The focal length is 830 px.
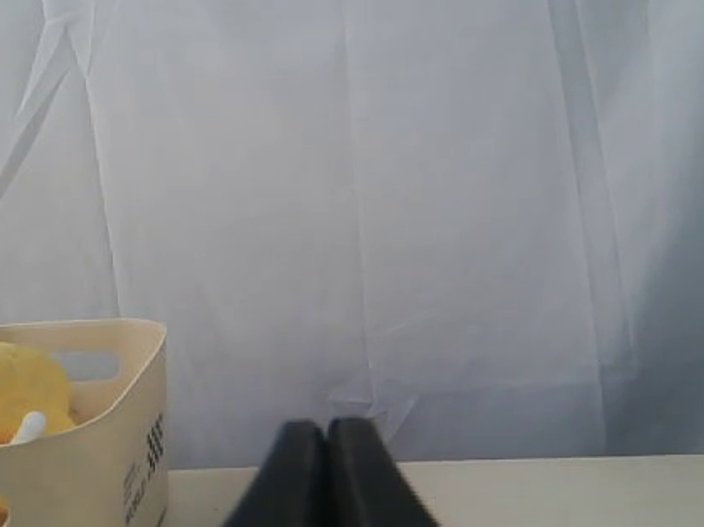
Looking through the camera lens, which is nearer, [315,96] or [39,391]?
[39,391]

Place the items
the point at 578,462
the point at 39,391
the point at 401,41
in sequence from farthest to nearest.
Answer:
the point at 401,41
the point at 578,462
the point at 39,391

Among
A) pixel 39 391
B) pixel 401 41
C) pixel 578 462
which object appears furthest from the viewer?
pixel 401 41

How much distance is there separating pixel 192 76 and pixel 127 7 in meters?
0.086

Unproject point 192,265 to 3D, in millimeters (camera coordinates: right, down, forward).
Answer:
(-154, 2, 796)

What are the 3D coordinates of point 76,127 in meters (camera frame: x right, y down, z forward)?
(-0.262, -0.130, 0.783)

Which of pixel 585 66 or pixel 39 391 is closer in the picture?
pixel 39 391

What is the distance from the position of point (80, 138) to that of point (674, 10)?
550 millimetres

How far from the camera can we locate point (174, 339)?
2.681 ft

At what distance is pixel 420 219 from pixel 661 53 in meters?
0.254

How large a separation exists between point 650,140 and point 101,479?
55.0 centimetres

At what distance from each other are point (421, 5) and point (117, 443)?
18.23 inches

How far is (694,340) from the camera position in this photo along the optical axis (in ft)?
2.585

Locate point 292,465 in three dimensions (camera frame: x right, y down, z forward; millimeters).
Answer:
(-7, 24, 100)

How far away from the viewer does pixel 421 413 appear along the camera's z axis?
813mm

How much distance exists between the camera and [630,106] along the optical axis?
29.55 inches

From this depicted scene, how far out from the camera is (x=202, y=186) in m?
0.778

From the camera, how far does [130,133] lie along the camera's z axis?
778 mm

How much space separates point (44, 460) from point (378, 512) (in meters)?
0.391

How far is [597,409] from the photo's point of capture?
798 mm

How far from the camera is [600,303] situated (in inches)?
30.75

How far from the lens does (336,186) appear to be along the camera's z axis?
2.516 feet
